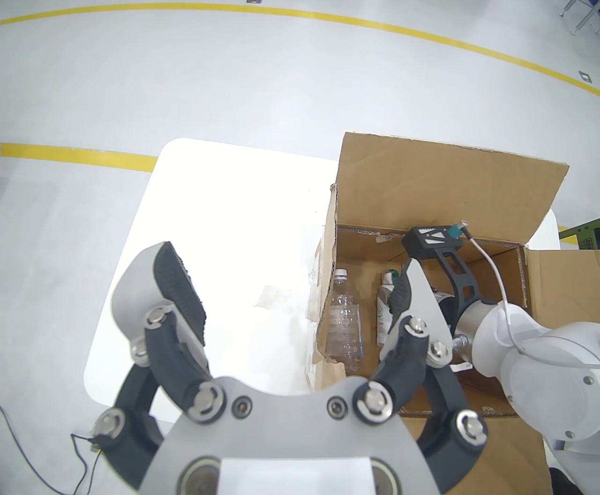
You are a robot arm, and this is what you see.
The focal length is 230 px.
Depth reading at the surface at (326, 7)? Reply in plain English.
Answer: The surface at (326, 7) appears at a camera distance of 155.9 cm.
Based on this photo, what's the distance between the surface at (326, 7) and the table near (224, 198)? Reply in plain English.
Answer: distance from the surface at (326, 7) to the table near (224, 198) is roughly 205.0 cm
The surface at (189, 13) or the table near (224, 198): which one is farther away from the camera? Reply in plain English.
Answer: In terms of distance to the camera, between the surface at (189, 13) and the table near (224, 198) the larger belongs to the surface at (189, 13).
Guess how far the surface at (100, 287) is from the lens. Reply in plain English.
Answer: From the viewpoint of this photo, the surface at (100, 287) is 102.6 cm away.
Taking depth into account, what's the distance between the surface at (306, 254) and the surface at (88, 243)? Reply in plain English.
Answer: Going straight from the surface at (306, 254) to the surface at (88, 243) covers 122.1 cm.
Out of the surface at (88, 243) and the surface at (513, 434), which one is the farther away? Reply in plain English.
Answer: Comparing the surface at (513, 434) and the surface at (88, 243), the more distant object is the surface at (88, 243).
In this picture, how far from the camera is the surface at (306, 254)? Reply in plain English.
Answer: From where the picture was taken, the surface at (306, 254) is about 47.4 cm away.
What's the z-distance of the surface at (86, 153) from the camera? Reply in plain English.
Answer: The scene depth at the surface at (86, 153) is 120.5 cm.
